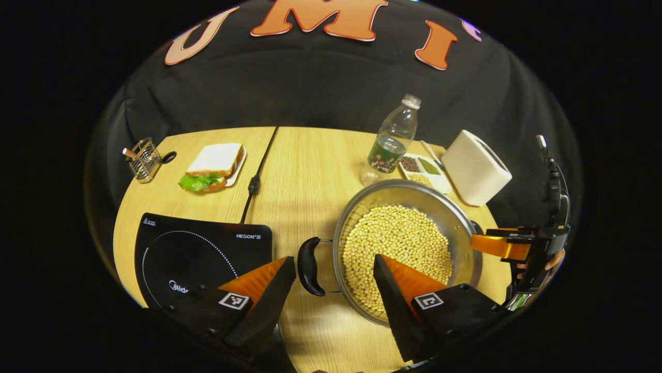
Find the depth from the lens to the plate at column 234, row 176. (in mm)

253mm

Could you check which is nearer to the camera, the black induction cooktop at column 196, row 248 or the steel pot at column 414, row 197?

The black induction cooktop

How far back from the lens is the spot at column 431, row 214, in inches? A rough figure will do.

10in

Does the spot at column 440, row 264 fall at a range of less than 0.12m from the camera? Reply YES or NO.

NO

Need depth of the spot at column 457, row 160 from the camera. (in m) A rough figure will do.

0.34m

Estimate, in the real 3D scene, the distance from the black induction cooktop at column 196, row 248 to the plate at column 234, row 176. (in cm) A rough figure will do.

16cm

